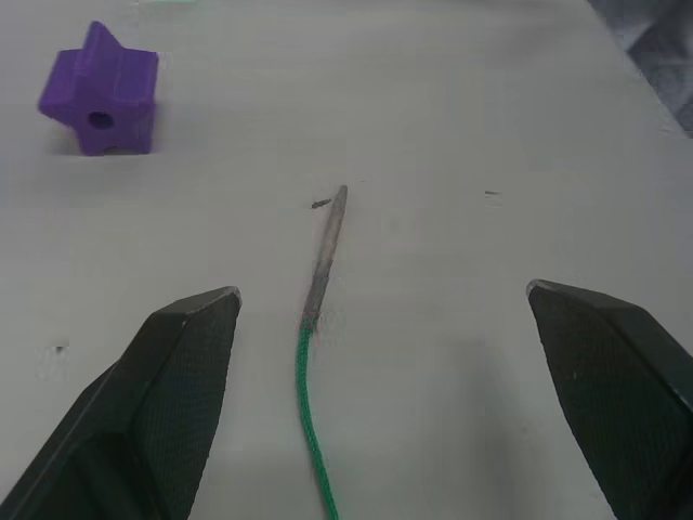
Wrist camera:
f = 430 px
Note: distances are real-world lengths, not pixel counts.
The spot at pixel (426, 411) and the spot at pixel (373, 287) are 0.038m apart.
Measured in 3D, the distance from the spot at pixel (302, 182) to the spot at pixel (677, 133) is 0.169m.
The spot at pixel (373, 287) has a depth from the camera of 0.127m.
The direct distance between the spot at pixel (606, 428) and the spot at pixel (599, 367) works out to 0.010m.
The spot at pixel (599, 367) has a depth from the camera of 0.073m.
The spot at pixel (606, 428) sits 0.071m from the camera.
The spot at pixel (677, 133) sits 0.186m from the camera.
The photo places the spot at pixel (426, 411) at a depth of 0.108m.
